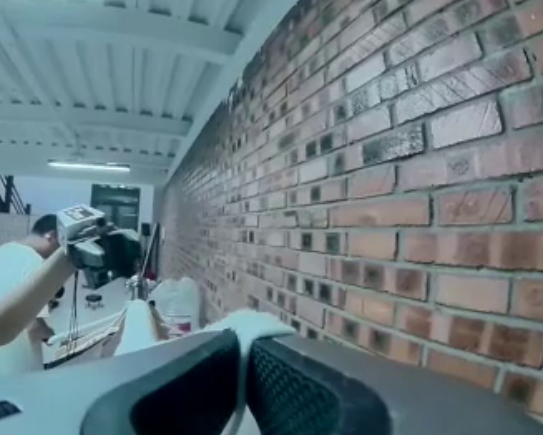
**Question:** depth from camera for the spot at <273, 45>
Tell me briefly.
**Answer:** The estimated depth of the spot at <273, 45> from the camera is 86 centimeters.

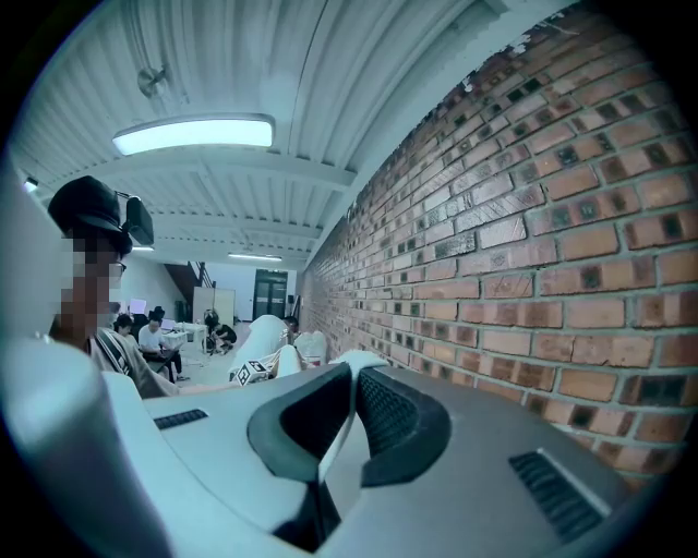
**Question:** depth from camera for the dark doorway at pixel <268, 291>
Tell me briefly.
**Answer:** The estimated depth of the dark doorway at pixel <268, 291> from the camera is 553 centimeters.

